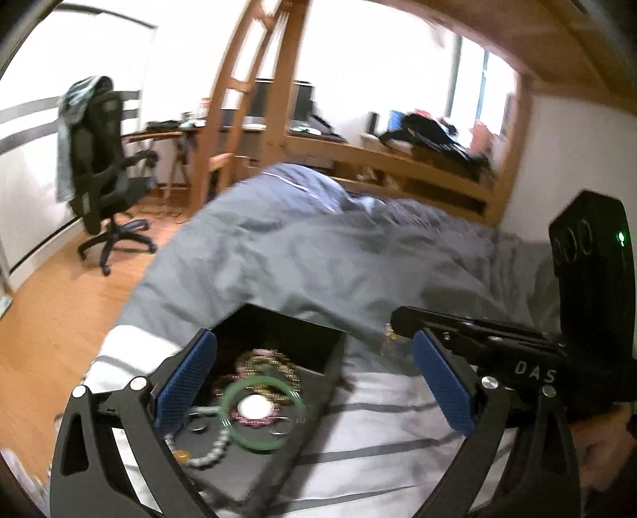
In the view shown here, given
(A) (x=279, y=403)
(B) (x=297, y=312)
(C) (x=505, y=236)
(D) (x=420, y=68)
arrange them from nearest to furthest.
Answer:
1. (A) (x=279, y=403)
2. (B) (x=297, y=312)
3. (C) (x=505, y=236)
4. (D) (x=420, y=68)

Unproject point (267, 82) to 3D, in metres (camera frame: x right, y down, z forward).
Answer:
(-0.398, -1.481, 1.563)

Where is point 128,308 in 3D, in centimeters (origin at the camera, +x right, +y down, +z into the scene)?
(-22.1, 5.0, 22.4)

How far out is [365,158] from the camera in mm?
899

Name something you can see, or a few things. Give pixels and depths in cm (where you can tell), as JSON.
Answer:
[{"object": "bed", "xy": [378, 418], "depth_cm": 19.5}, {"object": "green bangle", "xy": [258, 414]}]

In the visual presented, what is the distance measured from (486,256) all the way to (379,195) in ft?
1.693

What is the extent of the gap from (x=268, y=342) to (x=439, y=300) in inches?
9.35

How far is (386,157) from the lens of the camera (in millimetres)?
894

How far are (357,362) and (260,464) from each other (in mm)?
155

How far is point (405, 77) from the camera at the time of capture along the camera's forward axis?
1.559 meters

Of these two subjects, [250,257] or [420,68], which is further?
[420,68]

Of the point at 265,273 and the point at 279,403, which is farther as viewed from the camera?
the point at 265,273

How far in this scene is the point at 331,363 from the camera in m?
0.184

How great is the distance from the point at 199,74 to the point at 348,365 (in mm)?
2540

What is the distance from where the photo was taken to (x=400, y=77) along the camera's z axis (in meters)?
1.567

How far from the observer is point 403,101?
167.9cm

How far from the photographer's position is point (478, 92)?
3.836 feet

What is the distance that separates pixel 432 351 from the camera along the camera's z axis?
0.091 metres
